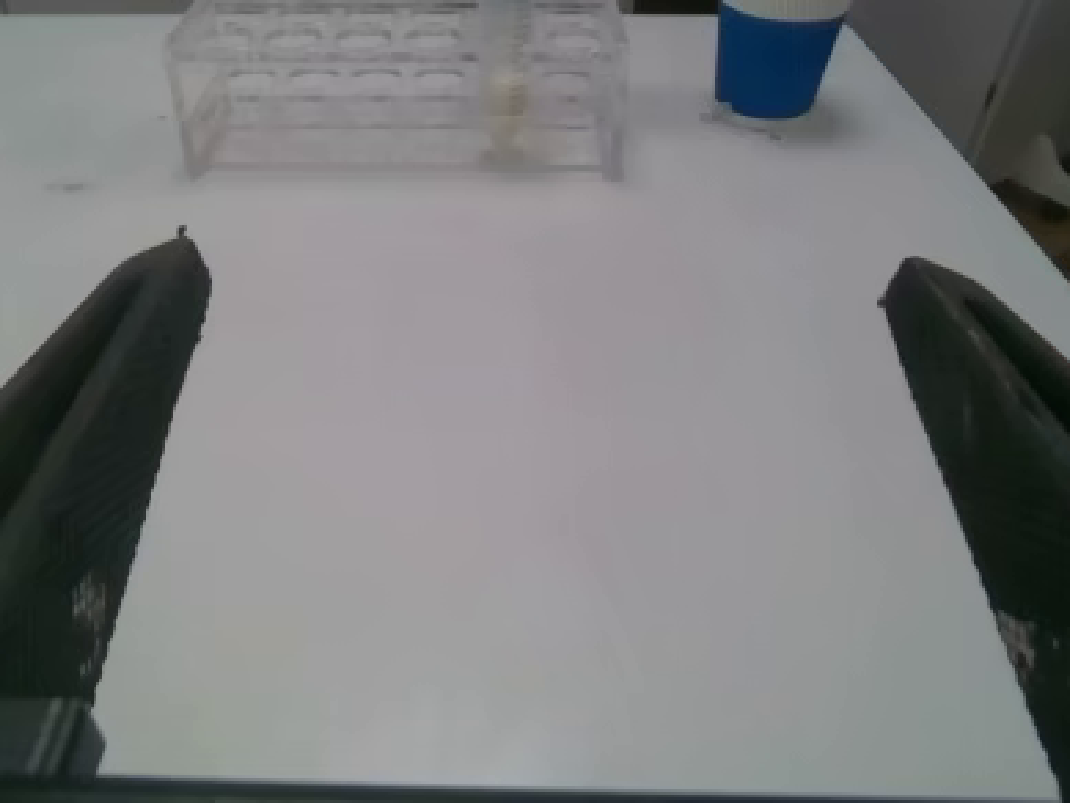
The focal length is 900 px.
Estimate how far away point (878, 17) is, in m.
1.55
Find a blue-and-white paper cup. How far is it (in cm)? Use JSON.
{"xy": [782, 15], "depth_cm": 48.1}
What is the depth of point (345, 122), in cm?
48.1
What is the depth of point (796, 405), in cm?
34.7
